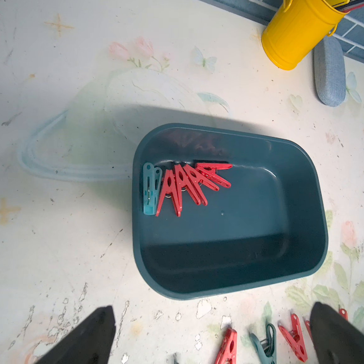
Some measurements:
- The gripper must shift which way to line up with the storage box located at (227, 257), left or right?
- Right.
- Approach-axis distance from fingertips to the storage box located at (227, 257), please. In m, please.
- 0.149 m.
